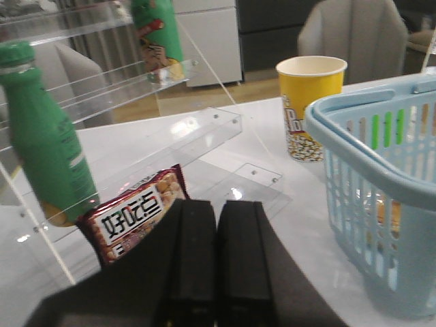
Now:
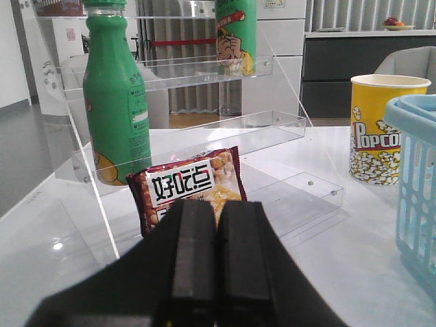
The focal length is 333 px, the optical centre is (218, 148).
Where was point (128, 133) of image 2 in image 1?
[68, 179]
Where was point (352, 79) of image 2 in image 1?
[278, 68]
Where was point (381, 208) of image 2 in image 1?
[316, 185]
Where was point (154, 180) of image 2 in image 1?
[103, 221]
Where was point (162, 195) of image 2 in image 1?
[114, 232]
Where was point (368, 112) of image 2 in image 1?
[295, 100]
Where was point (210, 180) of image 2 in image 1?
[159, 204]
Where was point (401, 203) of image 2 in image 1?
[329, 193]
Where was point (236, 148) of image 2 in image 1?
[178, 166]
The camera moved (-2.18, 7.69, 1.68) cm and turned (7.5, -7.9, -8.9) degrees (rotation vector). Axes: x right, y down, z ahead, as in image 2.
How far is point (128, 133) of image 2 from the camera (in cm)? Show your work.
Same point in image 1: (68, 179)
Lens distortion: small
With the camera's turn undone = (68, 179) rotated by (-7.5, 7.9, 8.9) degrees = (112, 201)
Parallax in y = 201 − 133 = 68 px
Pixels from centre = 201 − 148 = 53 px
Depth = (focal length × move down − pixels from centre × move ahead) ÷ parallax = (333 × 7.69 − 53 × 1.68) ÷ 68 = (2560.77 − 89.04) ÷ 68 = 2471.73 ÷ 68 = 36.3 cm
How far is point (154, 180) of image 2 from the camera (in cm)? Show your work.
Same point in image 1: (103, 221)
Lens distortion: small
With the camera's turn undone = (103, 221) rotated by (-7.5, 7.9, 8.9) degrees = (136, 249)
Parallax in y = 249 − 180 = 69 px
Pixels from centre = 249 − 148 = 101 px
Depth = (focal length × move down − pixels from centre × move ahead) ÷ parallax = (333 × 7.69 − 101 × 1.68) ÷ 69 = (2560.77 − 169.68) ÷ 69 = 2391.09 ÷ 69 = 34.7 cm
